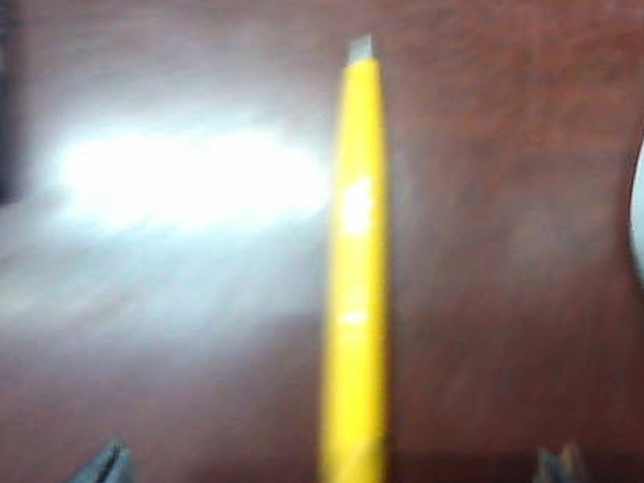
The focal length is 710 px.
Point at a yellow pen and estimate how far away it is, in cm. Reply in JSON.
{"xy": [354, 304], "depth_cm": 13.0}
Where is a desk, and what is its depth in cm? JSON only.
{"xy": [513, 5], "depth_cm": 15.4}
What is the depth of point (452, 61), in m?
0.150
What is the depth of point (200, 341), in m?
0.136
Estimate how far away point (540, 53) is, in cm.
15.1
